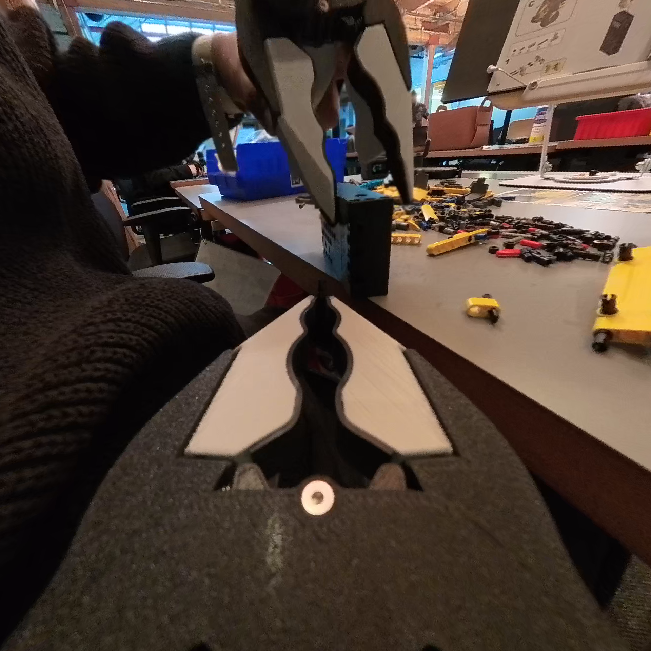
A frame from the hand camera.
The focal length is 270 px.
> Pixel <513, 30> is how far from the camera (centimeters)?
43.2 cm.
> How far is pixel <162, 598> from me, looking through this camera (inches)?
1.6 in.
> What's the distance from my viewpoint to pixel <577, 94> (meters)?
0.385 m.
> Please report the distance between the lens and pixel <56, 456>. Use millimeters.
81 mm.
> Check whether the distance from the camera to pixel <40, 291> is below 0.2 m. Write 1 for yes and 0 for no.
1
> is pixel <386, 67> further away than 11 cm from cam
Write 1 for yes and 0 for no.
1
